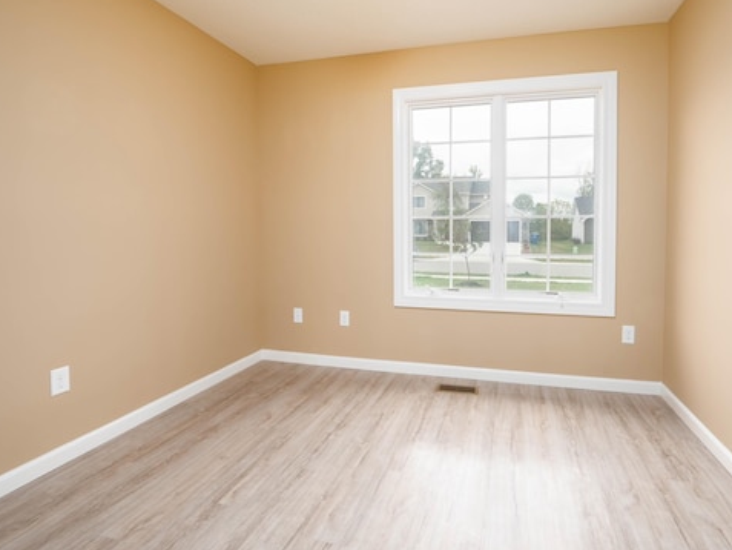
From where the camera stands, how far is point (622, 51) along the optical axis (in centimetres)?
273

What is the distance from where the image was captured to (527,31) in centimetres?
287

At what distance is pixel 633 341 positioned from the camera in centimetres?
286

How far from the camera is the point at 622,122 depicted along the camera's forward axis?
276 centimetres

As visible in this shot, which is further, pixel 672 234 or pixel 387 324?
pixel 387 324

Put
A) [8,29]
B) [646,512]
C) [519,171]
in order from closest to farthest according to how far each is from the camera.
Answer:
[646,512], [8,29], [519,171]

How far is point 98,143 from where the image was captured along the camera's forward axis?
7.97 ft

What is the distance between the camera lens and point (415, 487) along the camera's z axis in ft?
6.40

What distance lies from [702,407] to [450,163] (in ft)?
7.56

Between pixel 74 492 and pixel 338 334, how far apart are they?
1987 mm

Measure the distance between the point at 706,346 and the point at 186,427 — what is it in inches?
119

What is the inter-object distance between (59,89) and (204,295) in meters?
1.53

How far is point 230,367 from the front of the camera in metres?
3.54

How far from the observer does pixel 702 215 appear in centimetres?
220

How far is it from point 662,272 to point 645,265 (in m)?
0.12

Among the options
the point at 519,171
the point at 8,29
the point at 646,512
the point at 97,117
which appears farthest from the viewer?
the point at 519,171

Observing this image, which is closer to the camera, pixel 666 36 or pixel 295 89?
pixel 666 36

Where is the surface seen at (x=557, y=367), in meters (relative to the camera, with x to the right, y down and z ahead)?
(1.44, 0.69, 3.04)

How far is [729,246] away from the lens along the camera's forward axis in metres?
1.91

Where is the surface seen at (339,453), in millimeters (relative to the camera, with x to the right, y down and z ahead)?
(-125, 946, 2291)

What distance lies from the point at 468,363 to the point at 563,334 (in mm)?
751

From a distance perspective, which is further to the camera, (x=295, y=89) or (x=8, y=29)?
(x=295, y=89)

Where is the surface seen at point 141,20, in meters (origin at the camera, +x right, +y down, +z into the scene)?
(-1.32, -1.52, 2.64)
